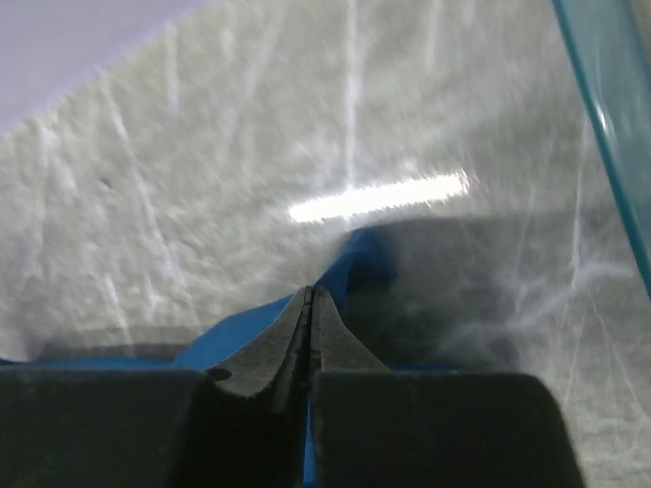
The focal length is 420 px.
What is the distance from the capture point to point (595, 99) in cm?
10.5

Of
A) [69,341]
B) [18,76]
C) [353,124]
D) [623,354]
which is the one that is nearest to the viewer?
[623,354]

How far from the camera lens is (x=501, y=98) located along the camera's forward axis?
7.43 inches

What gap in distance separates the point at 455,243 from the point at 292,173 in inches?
4.22

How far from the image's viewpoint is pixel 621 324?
18.1 cm

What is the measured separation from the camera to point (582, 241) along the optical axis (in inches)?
7.20

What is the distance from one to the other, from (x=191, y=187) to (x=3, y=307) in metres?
0.425

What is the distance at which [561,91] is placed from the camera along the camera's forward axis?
17.6 centimetres

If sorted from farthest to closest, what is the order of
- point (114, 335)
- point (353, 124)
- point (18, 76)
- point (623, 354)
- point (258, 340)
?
1. point (114, 335)
2. point (18, 76)
3. point (353, 124)
4. point (623, 354)
5. point (258, 340)

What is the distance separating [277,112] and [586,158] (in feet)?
0.551

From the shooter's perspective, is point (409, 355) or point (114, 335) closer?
point (409, 355)

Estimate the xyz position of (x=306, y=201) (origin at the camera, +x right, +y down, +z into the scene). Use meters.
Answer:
(-0.012, -0.026, 0.258)

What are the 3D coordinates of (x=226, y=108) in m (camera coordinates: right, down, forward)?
(-0.065, -0.090, 0.277)

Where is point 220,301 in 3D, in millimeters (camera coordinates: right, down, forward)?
(-80, 44, 318)

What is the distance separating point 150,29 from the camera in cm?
29.5

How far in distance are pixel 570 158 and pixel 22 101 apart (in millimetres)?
448

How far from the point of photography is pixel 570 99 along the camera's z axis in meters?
0.175

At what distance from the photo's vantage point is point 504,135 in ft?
0.627

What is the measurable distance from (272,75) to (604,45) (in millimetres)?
188

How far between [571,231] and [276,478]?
170 mm

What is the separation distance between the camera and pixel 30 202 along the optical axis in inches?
17.77

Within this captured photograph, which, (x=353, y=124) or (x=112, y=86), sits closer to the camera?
(x=353, y=124)

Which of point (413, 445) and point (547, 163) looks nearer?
point (413, 445)
